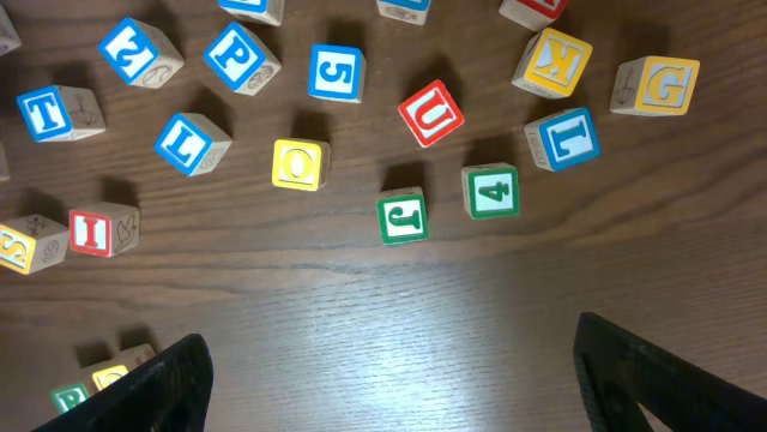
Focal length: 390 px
Q: Rotate the picture so its left edge becomes the top. Is the blue-lettered cube at 237,55 now above or below the green-marked cube at 400,205?
A: above
Q: Seen from the camera, would moving rightward make the gripper's sideways miss of the blue-lettered cube at 237,55 worse?
A: yes
Q: Suppose the image is rotated 180 degrees. Which of the green-marked cube at 400,205 or the red-lettered block at 429,112 would end up nearer the top edge?
A: the green-marked cube
